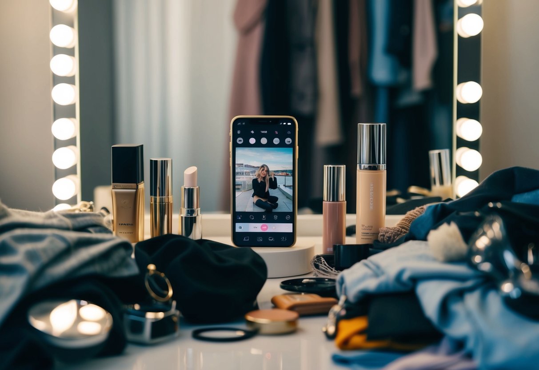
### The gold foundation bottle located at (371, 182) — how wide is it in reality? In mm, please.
~30 mm

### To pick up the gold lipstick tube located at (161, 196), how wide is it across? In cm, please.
~2.5 cm

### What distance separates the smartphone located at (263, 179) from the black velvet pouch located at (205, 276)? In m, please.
~0.197 m

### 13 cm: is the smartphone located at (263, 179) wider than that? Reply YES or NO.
NO

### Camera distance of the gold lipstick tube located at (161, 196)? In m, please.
~0.957 m

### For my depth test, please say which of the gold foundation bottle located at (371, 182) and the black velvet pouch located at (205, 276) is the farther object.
the gold foundation bottle

